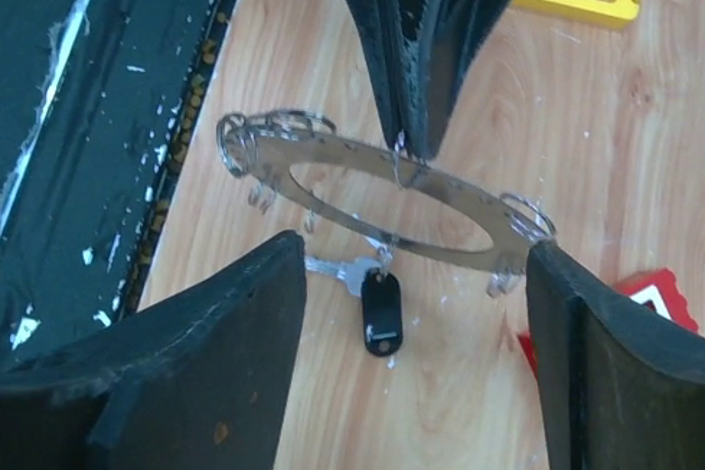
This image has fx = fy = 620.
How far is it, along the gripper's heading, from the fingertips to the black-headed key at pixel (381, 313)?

7.8cm

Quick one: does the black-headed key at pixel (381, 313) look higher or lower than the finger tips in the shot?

Lower

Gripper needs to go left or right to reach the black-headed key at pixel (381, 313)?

Left

